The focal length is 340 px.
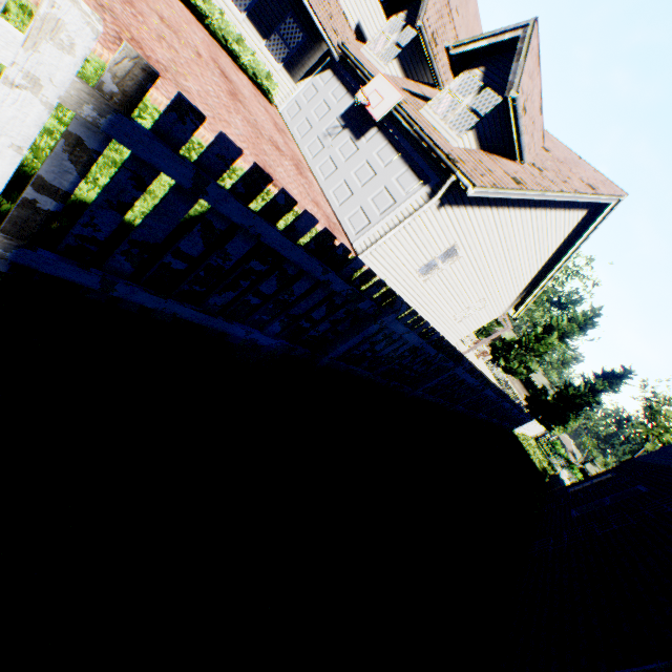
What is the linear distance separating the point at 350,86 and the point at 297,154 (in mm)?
3284

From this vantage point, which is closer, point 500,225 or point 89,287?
point 89,287

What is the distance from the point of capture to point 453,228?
1024 cm

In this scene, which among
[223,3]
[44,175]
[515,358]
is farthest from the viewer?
[515,358]

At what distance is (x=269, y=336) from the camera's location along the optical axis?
2.86 meters

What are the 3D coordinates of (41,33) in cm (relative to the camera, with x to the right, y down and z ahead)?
(-88, -91, 100)

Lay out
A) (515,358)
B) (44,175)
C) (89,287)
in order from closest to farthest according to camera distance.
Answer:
(44,175), (89,287), (515,358)

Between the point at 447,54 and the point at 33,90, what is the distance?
12.5 metres

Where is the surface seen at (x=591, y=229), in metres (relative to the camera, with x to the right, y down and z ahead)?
(9.45, -3.94, 12.42)

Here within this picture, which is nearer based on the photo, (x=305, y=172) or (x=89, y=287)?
(x=89, y=287)

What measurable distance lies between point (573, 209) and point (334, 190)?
27.4ft

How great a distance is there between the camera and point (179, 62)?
6844mm

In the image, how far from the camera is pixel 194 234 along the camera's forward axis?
1.84m

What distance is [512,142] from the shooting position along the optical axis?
979 centimetres

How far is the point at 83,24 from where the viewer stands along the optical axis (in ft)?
3.35

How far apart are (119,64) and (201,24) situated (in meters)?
14.8

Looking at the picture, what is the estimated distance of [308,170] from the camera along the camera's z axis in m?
12.3

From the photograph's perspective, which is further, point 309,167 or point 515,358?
point 515,358

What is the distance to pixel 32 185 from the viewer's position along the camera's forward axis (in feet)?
4.56

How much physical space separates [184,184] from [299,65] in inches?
644

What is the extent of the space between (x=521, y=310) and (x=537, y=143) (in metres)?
7.77

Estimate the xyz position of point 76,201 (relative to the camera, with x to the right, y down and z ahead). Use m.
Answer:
(-1.78, -0.93, 2.30)

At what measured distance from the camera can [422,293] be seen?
12766 mm
